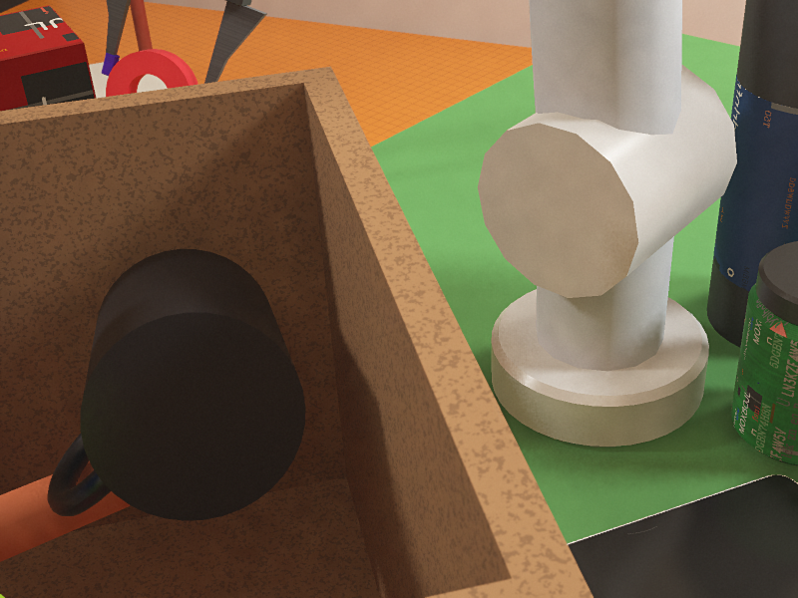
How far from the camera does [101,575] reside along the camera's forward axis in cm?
51.0

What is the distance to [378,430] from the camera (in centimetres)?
38.9

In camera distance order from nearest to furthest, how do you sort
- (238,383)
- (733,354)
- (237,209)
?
(238,383)
(237,209)
(733,354)

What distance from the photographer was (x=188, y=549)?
1.709ft

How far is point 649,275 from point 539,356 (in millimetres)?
77

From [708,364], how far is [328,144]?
1.070ft

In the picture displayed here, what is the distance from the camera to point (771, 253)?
535 millimetres

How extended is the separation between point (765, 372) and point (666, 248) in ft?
0.254

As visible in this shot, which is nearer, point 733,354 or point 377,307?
point 377,307

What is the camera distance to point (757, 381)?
0.536m

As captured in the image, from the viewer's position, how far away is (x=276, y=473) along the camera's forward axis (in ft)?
1.249

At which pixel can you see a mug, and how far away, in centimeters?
(184, 394), 36.6 centimeters

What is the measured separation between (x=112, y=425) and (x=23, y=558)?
0.198 metres

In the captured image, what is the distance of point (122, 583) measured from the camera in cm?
50.5

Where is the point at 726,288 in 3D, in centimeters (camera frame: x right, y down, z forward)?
(19.2, -0.6, 63.0)

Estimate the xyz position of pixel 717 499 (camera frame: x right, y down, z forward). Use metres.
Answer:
(0.155, 0.098, 0.522)

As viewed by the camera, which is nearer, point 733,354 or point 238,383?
point 238,383

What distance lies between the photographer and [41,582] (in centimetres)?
50.8
